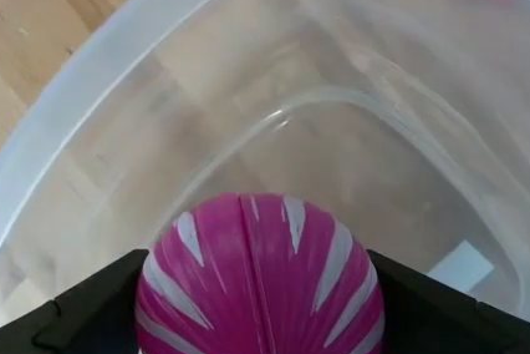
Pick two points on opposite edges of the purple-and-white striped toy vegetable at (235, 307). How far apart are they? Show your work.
Real size ≈ 5.0 cm
Endpoints: (137, 307), (382, 307)
Apparent size = 382 - 137 = 245 px
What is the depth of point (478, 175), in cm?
11.5
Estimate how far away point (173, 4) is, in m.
0.120
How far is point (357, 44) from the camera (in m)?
0.114
